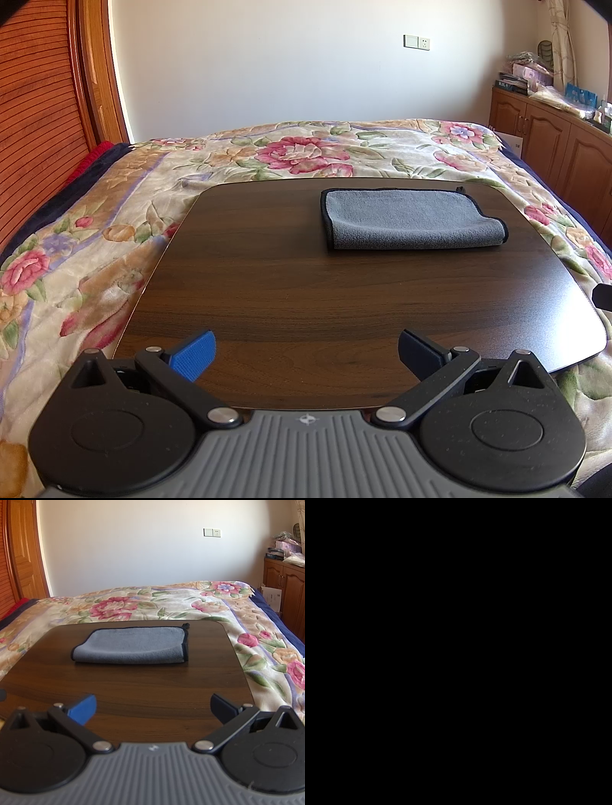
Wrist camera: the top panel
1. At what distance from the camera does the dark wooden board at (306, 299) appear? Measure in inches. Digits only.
12.6
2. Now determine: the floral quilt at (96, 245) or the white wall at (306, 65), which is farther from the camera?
white wall
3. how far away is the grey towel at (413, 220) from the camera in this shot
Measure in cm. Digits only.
42.0
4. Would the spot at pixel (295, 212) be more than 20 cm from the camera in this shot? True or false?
True.
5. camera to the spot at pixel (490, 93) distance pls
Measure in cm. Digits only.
134.7
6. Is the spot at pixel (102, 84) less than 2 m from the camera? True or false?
True.
